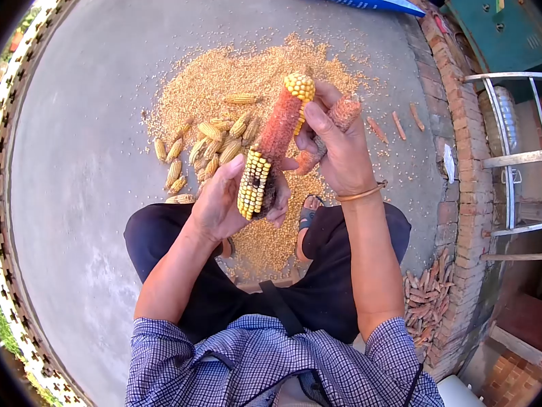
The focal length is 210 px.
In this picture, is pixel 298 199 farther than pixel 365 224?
Yes

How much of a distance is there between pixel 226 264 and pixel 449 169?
1.155 m

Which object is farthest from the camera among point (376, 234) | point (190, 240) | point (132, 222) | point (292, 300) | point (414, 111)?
point (414, 111)

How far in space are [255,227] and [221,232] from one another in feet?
1.662

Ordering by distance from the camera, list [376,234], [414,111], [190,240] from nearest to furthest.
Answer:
1. [376,234]
2. [190,240]
3. [414,111]

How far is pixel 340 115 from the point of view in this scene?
0.182 m

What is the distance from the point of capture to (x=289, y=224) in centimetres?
77.4

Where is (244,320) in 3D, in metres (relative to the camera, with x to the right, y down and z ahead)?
(-0.053, 0.226, 0.356)

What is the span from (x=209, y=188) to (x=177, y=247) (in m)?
0.111

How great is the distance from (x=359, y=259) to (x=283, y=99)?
23.2 cm

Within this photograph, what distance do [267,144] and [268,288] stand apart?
362 millimetres

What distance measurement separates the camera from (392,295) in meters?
0.247

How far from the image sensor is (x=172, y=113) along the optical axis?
747 millimetres

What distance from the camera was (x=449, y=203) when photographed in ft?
2.540

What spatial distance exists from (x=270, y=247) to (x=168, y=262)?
543 millimetres

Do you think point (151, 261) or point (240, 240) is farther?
point (240, 240)

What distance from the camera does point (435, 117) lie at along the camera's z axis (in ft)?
2.469

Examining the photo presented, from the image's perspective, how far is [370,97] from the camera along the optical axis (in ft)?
2.458

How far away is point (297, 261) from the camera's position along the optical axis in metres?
0.792

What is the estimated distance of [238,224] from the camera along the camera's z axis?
0.272 m

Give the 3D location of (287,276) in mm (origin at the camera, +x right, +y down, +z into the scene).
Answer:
(63, 287, 788)

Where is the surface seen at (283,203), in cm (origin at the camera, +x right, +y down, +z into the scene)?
(1.4, 0.0, 23.0)

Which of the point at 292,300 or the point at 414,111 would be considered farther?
the point at 414,111
